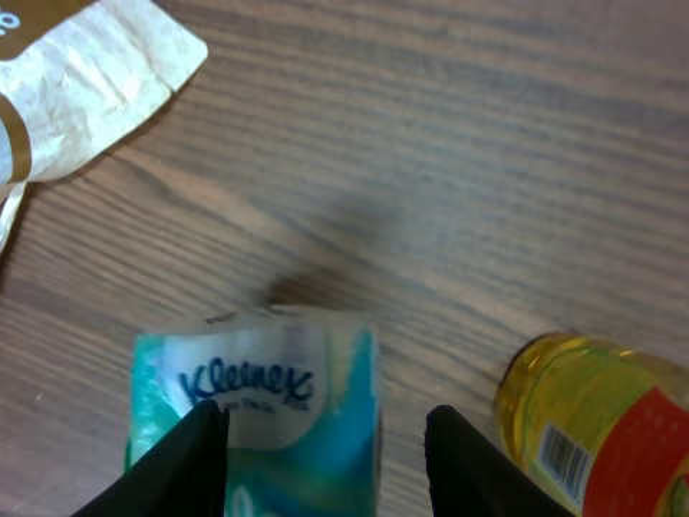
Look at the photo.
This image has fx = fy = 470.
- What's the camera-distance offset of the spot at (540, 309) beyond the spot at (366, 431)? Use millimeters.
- 109 millimeters
